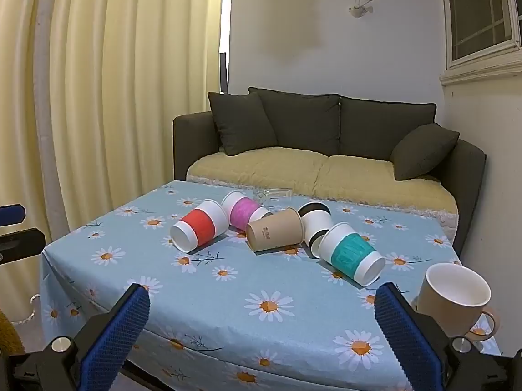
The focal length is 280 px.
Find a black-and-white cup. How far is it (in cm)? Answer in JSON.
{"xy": [316, 222], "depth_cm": 47.7}
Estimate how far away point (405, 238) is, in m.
0.541
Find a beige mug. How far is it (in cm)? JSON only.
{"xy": [452, 299], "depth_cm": 25.2}
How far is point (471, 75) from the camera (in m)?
0.852
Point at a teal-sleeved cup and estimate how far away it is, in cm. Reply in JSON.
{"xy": [352, 254], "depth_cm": 39.2}
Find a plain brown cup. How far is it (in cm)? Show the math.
Location: (276, 230)
Edge pixels: (271, 213), (278, 249)
Size in pixels = √((278 - 271)² + (249 - 213)²) = 37 px
True size ≈ 6.3 cm
Depth = focal length × true size / size in pixels = 280 × 6.3 / 37 = 47.7 cm
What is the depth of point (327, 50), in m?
1.449
